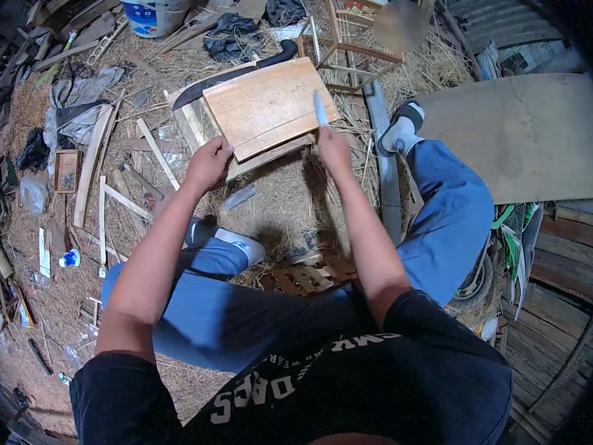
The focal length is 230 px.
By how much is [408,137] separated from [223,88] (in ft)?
1.882

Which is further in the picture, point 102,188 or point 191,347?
point 102,188

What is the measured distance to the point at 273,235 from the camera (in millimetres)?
776

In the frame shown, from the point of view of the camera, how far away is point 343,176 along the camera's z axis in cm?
43.6

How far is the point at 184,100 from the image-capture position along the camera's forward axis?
43.7cm

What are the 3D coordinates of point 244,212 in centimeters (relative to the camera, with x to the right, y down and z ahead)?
(-17.0, -3.2, 73.0)

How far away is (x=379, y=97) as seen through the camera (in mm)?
771

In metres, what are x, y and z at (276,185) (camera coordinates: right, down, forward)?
(-0.064, -0.121, 0.740)

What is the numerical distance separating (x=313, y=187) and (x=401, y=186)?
16.27 inches

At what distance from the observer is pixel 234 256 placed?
0.589 meters

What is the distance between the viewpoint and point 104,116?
0.515m

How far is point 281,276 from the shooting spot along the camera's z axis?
2.241 feet

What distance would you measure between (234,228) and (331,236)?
0.362 metres

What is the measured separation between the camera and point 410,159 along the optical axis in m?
0.600

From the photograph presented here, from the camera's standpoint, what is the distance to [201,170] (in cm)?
37.1

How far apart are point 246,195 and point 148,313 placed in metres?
0.504

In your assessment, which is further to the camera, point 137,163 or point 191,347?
point 137,163

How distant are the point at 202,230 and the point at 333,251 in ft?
1.573

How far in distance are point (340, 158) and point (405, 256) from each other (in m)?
0.253

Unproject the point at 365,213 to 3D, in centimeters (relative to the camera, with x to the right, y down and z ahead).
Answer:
(12.7, -1.6, 40.4)
